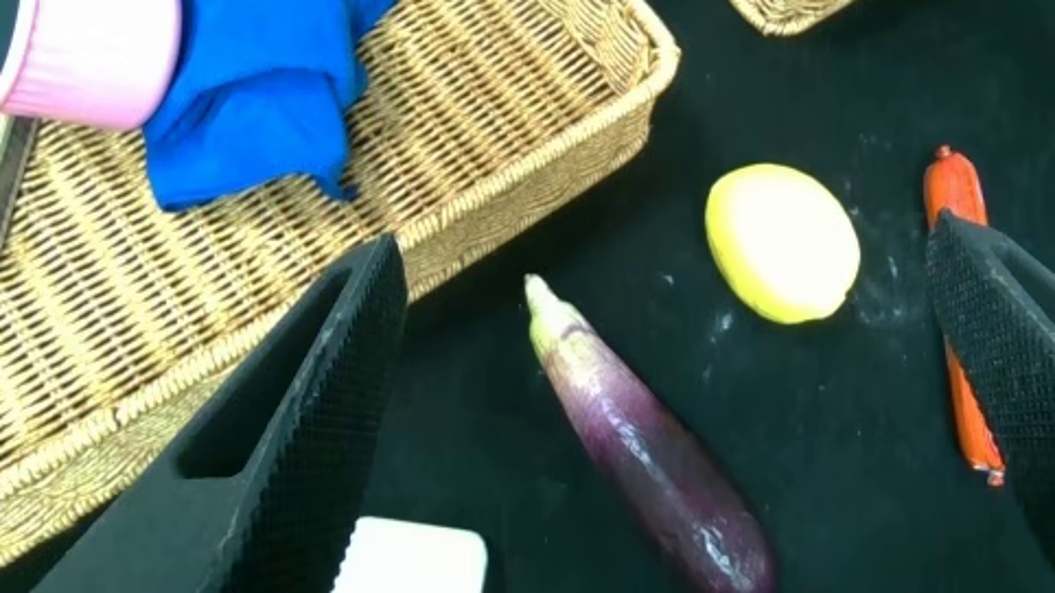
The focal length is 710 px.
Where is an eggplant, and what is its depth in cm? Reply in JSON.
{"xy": [648, 456], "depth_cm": 29.5}
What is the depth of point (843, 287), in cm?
32.5
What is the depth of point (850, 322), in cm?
36.7
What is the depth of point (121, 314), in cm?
30.9
